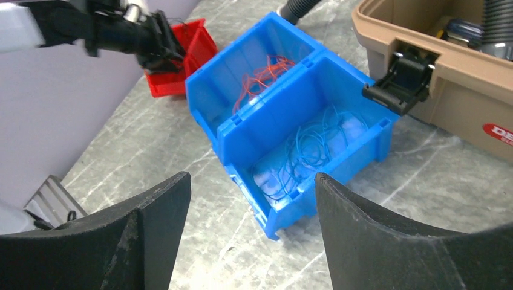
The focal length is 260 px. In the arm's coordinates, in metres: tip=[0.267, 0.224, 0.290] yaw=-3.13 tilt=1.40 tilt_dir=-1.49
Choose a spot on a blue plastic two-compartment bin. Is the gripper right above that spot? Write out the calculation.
Blue plastic two-compartment bin: at (308, 129)
Spot straight below the gripper: (329, 246)
Gap right in the picture ≈ -0.012 m
Gap up in the picture ≈ 0.195 m
Picture right, in the arm's axes = (cos(yaw), sin(yaw)) = (cos(-3.13), sin(-3.13)) = (-1.000, -0.012)
Picture up, in the arm's axes = (-sin(yaw), cos(yaw)) = (0.012, -1.000)
Move = gap right * picture right + gap up * picture up = -0.012 * (-1.000, -0.012) + 0.195 * (0.012, -1.000) = (0.014, -0.195) m
New position = tip + move = (0.267, 0.224) + (0.014, -0.195) = (0.281, 0.029) m
Length of the move = sqrt(0.014^2 + (-0.195)^2) = 0.196 m
Lined up (within 0.02 m)? 0.196 >= 0.02, so no
